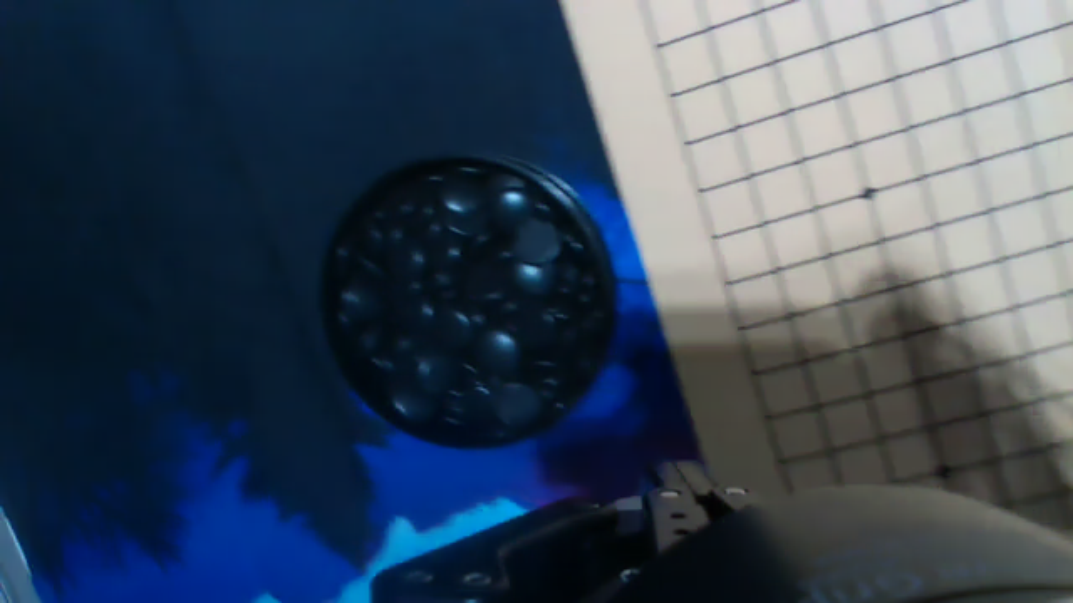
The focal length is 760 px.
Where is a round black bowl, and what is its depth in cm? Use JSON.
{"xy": [471, 277], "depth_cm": 33.3}
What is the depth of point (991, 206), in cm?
33.9
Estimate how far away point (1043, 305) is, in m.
0.343
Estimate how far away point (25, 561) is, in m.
0.436
